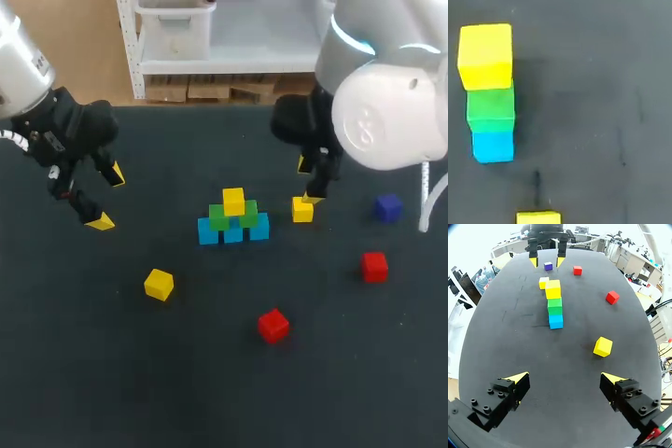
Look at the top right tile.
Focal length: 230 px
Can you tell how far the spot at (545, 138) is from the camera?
~20 centimetres
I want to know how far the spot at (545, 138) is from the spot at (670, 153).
~14 centimetres
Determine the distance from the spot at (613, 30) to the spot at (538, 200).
~22 centimetres
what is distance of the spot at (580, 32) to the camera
~25 centimetres
